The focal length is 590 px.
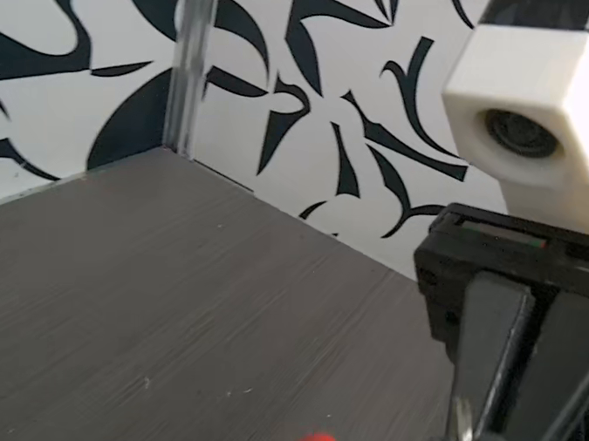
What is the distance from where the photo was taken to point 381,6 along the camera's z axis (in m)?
0.785

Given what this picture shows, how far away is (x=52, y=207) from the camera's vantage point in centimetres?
82.6

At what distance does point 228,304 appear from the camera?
2.378 feet

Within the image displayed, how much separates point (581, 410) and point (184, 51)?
0.914 meters

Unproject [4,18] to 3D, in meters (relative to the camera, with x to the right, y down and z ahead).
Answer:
(-0.312, -0.219, 0.753)

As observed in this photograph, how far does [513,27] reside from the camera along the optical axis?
0.384 feet

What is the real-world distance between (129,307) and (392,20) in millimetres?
456

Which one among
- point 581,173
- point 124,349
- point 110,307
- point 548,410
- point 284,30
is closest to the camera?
point 581,173

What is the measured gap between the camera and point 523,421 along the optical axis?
0.140 meters

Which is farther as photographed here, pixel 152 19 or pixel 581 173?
pixel 152 19

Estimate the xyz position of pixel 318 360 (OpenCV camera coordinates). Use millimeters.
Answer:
(33, 139, 671)

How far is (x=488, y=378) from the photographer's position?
15.0cm

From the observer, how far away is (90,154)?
3.074ft

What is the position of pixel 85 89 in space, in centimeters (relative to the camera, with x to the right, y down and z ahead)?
(-26.5, -17.2, 88.0)

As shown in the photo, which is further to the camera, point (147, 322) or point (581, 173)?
point (147, 322)

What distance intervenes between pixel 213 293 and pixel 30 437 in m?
0.221

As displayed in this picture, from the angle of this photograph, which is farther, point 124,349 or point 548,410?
point 124,349

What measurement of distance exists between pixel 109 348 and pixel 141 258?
0.140 meters

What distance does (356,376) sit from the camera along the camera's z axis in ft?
2.159

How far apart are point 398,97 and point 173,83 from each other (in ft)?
1.248

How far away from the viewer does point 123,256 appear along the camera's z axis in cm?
76.9

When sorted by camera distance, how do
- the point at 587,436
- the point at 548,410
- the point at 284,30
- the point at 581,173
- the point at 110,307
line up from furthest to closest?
1. the point at 284,30
2. the point at 110,307
3. the point at 587,436
4. the point at 548,410
5. the point at 581,173

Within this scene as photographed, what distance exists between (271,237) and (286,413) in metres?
0.283
